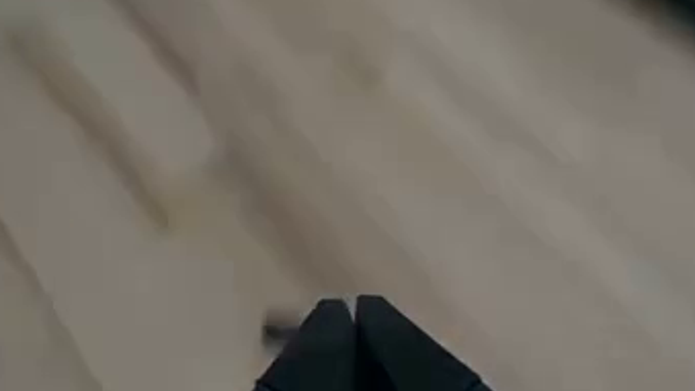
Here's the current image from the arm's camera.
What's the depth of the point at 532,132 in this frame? Around 39.3 cm
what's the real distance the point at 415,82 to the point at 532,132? Around 7.3 cm
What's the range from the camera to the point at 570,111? Around 39.9 cm
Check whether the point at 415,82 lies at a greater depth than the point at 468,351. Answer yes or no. Yes
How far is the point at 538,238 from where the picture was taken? Around 36.2 cm
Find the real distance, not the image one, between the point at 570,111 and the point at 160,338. Around 26.2 cm
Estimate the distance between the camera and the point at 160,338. Around 33.9 cm
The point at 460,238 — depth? Around 36.3 cm
